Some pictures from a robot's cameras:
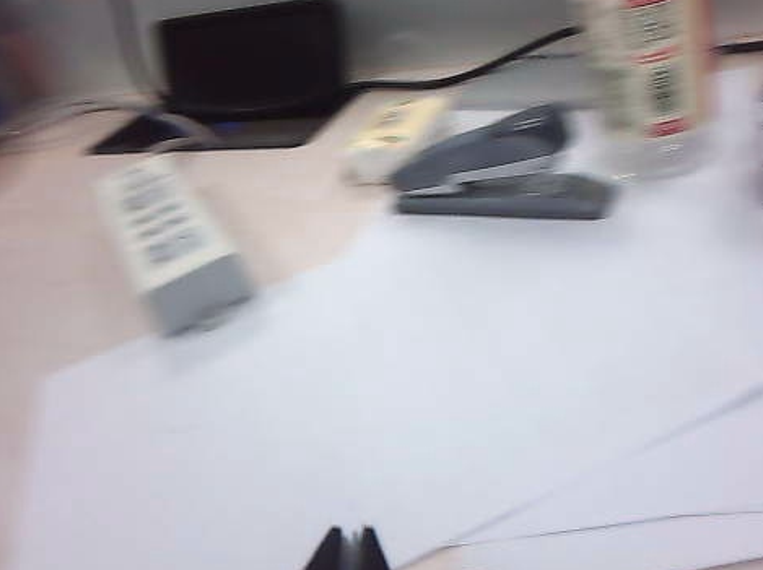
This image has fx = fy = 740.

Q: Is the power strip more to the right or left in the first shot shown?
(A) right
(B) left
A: B
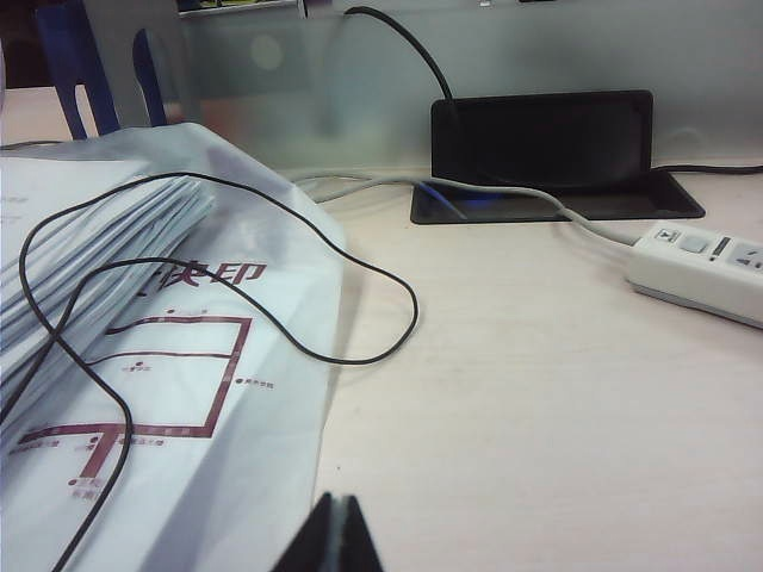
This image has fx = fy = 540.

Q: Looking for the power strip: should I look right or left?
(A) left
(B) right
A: B
